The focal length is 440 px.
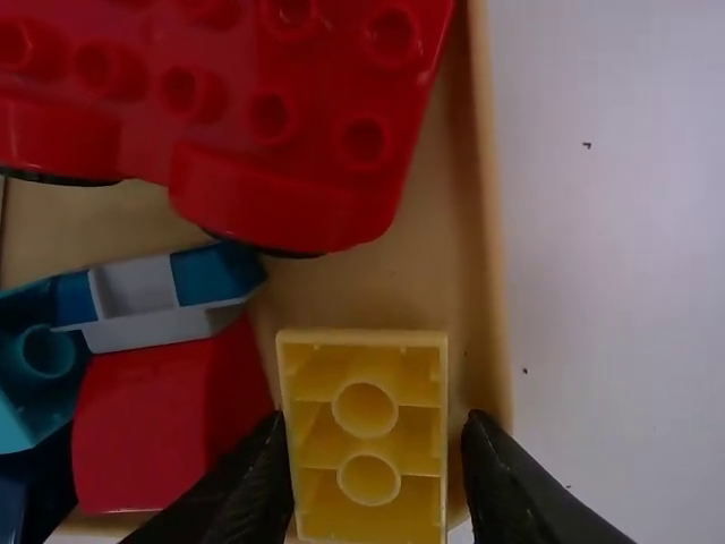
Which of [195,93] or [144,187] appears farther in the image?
[144,187]

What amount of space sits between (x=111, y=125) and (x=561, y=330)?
10.1 centimetres

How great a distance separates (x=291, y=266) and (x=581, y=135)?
0.068 meters

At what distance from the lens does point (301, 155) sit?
0.073 m

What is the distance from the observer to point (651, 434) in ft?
0.339

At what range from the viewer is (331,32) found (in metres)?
0.068

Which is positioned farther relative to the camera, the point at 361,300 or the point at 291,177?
the point at 361,300

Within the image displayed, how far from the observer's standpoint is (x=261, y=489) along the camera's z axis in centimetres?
7.2

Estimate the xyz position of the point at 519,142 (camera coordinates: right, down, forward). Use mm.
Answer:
(31, -28, 92)

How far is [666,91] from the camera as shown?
0.085m

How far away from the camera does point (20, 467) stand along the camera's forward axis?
0.092 meters

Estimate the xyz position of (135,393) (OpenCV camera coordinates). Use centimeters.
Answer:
(-4.8, 2.4, 8.9)

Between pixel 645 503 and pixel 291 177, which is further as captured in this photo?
pixel 645 503

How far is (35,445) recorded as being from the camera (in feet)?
0.284

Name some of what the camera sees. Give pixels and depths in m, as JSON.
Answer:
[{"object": "yellow block", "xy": [421, 425], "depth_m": 0.087}, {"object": "red block", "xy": [142, 421], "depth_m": 0.088}]

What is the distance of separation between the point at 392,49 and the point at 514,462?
0.221 feet

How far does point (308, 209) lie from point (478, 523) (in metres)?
0.066

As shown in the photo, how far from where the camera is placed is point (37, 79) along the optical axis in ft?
0.256
